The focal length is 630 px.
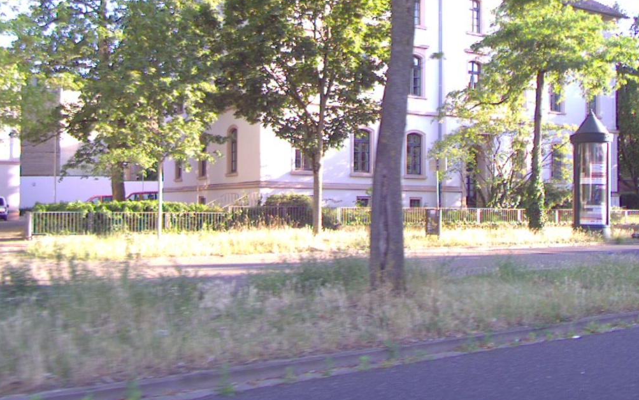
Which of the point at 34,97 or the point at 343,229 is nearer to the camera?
the point at 34,97

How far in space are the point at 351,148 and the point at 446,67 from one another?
6880 mm

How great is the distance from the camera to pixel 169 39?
1683 cm

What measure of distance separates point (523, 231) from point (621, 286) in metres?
17.1

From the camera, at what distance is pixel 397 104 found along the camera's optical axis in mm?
7072

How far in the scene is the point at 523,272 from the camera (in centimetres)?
988

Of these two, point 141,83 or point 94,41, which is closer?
point 141,83

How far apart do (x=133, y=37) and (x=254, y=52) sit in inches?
146

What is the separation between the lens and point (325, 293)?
7.09 m

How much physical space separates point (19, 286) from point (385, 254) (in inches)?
150

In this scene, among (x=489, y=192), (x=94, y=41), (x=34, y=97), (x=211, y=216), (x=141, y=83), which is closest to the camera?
(x=141, y=83)

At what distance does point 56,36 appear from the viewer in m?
31.7

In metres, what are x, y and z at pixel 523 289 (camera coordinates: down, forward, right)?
(1.08, 8.14, 2.56)

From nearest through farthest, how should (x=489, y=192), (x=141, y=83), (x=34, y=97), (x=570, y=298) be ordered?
(x=570, y=298)
(x=141, y=83)
(x=34, y=97)
(x=489, y=192)

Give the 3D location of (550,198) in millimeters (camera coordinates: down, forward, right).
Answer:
(-115, 33701, 12053)

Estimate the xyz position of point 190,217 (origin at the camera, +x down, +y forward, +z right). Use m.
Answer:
(0.68, 24.59, -5.10)

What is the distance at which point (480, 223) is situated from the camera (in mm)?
25883

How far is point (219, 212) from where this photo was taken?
24978 millimetres

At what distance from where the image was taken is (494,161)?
3218cm

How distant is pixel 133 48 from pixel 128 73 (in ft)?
6.26

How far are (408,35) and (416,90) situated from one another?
2856cm

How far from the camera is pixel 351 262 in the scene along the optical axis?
8.33m
